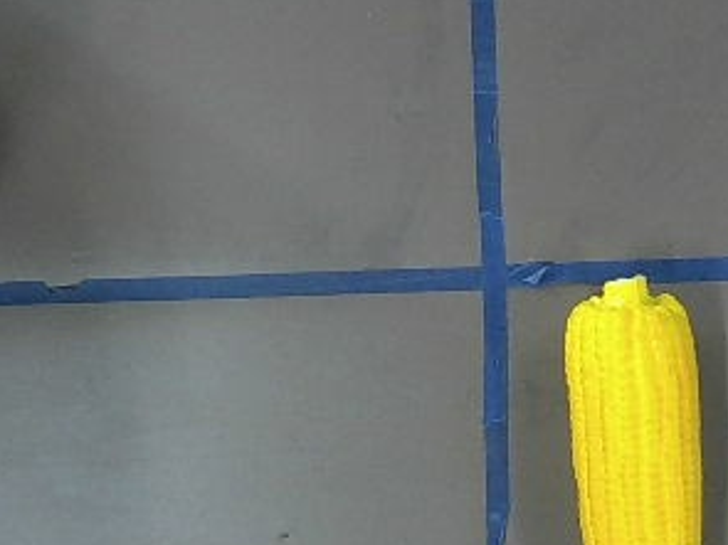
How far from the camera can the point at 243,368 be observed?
0.476m

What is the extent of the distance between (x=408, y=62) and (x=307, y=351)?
12.4 cm

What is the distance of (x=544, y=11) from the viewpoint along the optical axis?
17.79 inches

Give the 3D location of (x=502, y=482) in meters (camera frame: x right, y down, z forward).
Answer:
(0.057, 0.087, 0.469)

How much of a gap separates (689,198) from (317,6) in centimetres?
16.7

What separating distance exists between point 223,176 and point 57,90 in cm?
7.5

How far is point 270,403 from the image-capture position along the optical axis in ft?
1.561

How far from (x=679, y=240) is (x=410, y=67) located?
0.128 metres

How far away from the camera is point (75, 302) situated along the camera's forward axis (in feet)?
1.575

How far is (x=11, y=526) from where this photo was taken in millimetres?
491

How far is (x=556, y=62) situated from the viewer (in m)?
0.453

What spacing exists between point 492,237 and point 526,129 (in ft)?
0.149

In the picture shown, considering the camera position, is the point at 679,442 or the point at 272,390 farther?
the point at 272,390

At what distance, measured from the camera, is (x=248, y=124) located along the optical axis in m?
0.467

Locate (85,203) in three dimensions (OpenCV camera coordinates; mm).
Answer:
(-113, -28, 476)

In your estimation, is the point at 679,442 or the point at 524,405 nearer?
the point at 679,442

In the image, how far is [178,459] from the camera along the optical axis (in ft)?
1.580

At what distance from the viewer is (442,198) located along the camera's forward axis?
1.516ft

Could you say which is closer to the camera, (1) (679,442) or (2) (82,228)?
(1) (679,442)

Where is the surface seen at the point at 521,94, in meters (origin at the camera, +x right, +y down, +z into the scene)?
(0.063, -0.071, 0.456)

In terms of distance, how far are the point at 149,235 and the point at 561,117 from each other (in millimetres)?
174
